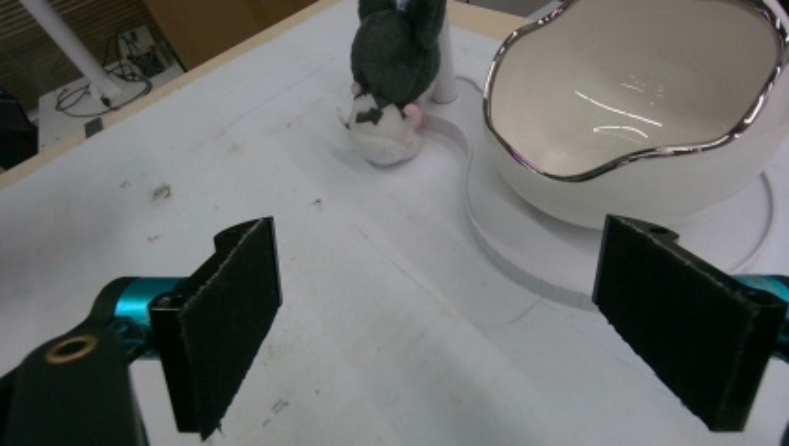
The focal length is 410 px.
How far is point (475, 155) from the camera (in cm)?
27.9
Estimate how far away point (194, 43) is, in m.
1.76
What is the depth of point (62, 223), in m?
0.36
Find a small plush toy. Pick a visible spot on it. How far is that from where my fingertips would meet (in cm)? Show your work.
Where the fingertips would meet: at (426, 246), depth ~ 11.2 cm
Small plush toy: at (395, 56), depth ~ 25.3 cm
Ahead = object depth - fingertip depth = 25.3 - 11.2 = 14.1 cm
Right of the fingertips ~ -0.8 cm
Down from the fingertips ~ -11.1 cm
Distance = sqrt(ahead**2 + right**2 + down**2) = sqrt(14.1**2 + (-0.8)**2 + (-11.1)**2) = 18.0 cm
